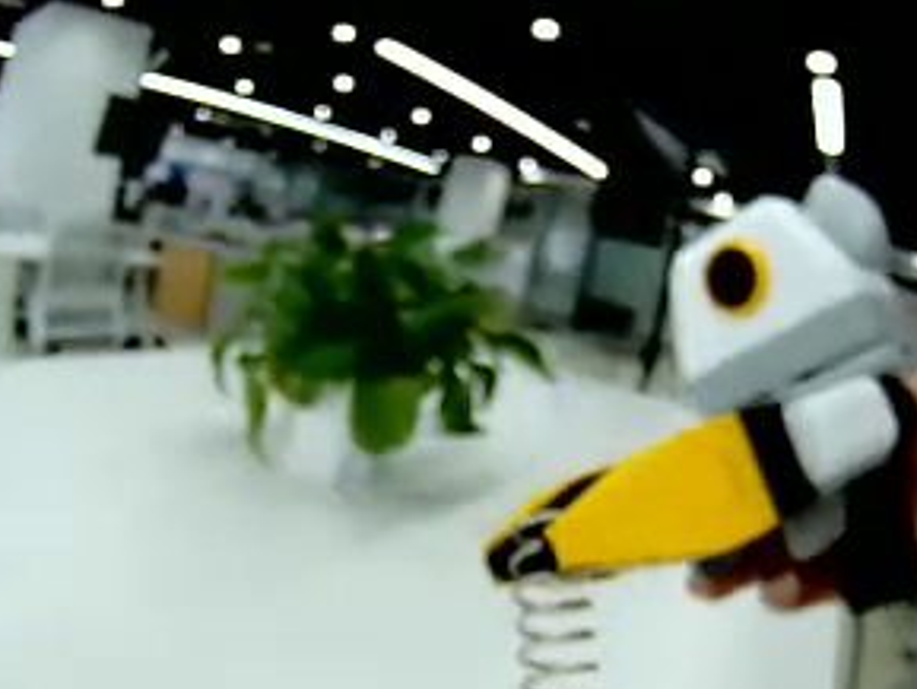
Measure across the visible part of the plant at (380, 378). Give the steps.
True span ≈ 21.3 cm
Edge pixels: (380, 242), (380, 452)
Span in pixels = 452 − 242 = 210 px
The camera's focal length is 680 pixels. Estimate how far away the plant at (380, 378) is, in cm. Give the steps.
Depth = focal length × true span / span in pixels = 680 × 21.3 / 210 = 69.0 cm
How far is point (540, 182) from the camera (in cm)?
555.4
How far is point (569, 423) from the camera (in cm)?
129.7
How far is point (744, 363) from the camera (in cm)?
22.4
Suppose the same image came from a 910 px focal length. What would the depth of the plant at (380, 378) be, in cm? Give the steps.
Depth = focal length × true span / span in pixels = 910 × 21.3 / 210 = 92.3 cm
